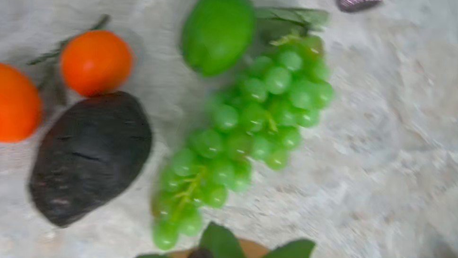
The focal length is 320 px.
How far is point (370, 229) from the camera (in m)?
0.313
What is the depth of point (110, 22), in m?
0.229
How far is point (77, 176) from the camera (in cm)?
16.7
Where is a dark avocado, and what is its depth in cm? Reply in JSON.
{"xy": [97, 144], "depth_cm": 17.2}
